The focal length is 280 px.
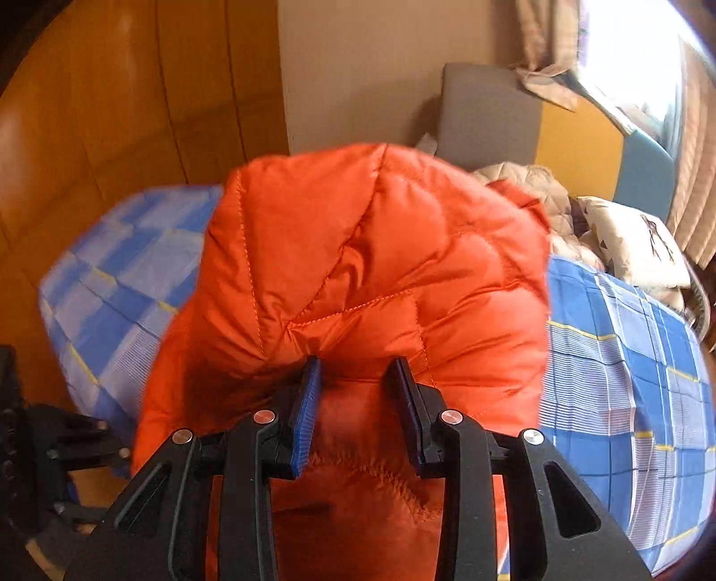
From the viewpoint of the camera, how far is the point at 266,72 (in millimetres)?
1066

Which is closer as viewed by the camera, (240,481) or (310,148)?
(240,481)

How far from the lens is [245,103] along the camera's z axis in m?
1.062

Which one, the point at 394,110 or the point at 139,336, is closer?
the point at 139,336

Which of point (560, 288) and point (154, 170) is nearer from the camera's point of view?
point (560, 288)

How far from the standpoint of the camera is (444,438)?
7.1 centimetres

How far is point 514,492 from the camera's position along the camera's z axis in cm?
5.5

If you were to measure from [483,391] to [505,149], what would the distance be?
3.354 ft

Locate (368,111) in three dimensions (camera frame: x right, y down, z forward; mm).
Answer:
(52, -961, 1208)

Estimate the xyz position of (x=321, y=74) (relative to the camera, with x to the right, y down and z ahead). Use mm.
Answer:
(-198, -1201, 1134)

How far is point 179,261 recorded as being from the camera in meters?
0.396

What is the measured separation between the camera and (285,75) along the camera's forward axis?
1187 millimetres

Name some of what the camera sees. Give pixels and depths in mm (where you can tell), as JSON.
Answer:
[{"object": "quilted jacket", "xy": [358, 268], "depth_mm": 117}, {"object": "patterned pillow", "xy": [636, 242]}]

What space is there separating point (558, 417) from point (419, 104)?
1.361 metres

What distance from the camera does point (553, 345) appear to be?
295 millimetres

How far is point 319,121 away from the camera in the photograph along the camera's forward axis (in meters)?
1.350

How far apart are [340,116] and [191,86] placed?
2.664 ft

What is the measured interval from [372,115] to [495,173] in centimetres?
82.8
